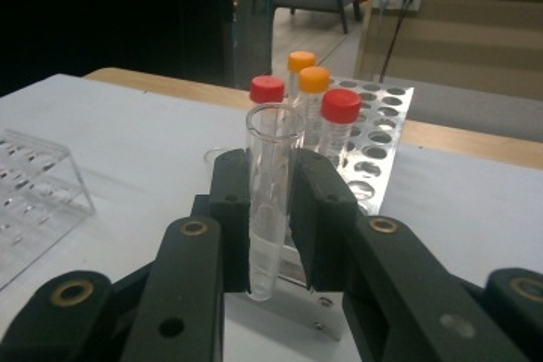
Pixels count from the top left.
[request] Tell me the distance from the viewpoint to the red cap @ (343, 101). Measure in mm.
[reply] I'd estimate 174 mm.
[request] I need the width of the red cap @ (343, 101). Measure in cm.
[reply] It's about 2.0 cm across.
